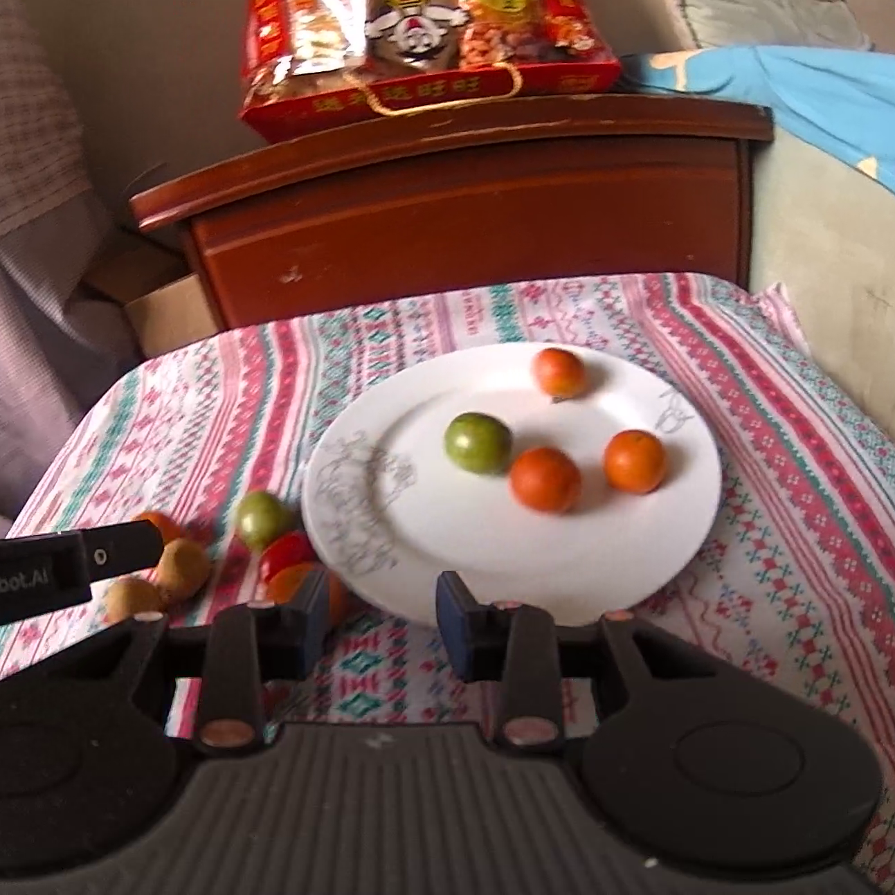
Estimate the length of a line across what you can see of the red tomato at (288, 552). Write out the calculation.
Physical size ≈ 2.6 cm
Edge pixels: (260, 566), (310, 542)
Size in the image = √((310 - 260)² + (566 - 542)²) = 55 px
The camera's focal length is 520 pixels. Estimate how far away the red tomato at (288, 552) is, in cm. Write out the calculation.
Depth = focal length × physical size / size in the image = 520 × 2.6 / 55 = 24.6 cm
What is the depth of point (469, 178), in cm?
31.2
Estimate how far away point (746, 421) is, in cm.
23.7
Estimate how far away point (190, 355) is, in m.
0.395
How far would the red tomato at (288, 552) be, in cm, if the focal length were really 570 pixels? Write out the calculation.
Depth = focal length × physical size / size in the image = 570 × 2.6 / 55 = 26.9 cm
